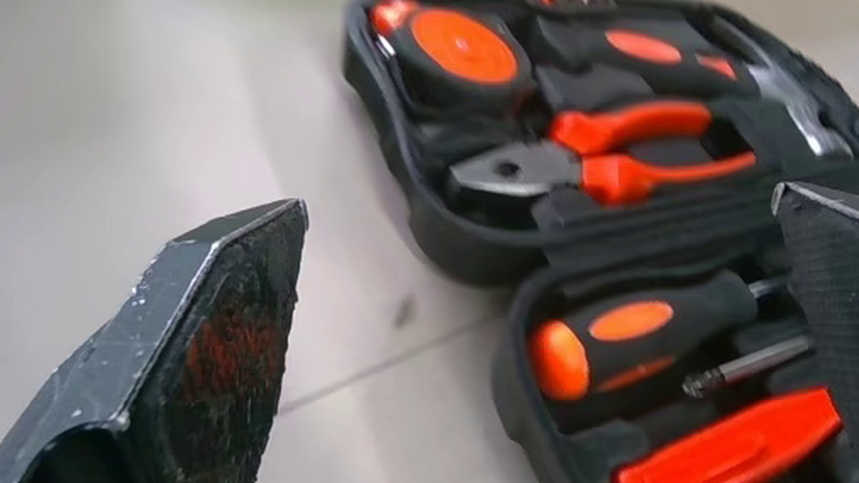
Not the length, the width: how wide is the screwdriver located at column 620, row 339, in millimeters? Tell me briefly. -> Probably around 23 millimetres.
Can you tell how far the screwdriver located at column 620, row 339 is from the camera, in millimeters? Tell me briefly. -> 194 millimetres, roughly.
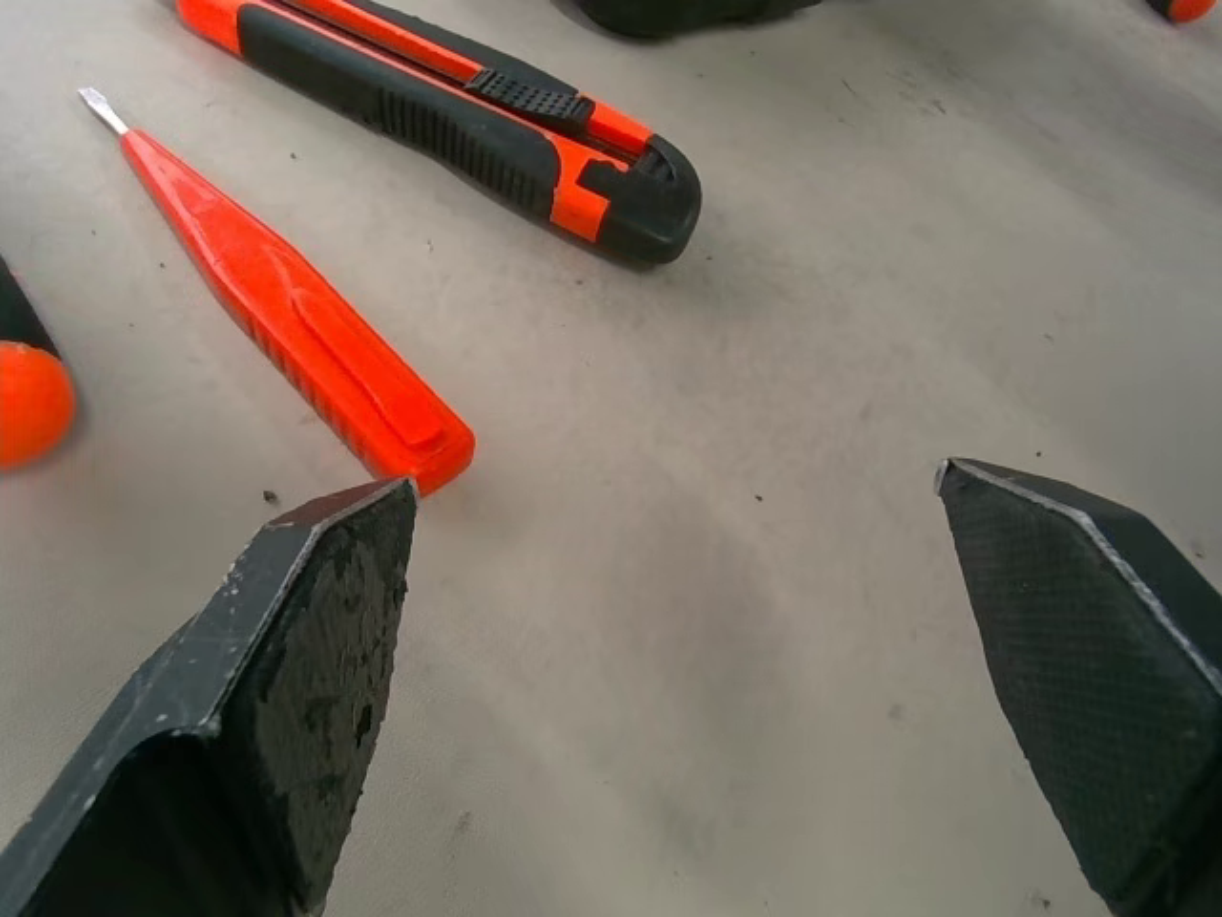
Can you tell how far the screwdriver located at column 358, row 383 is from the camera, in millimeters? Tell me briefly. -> 135 millimetres, roughly.
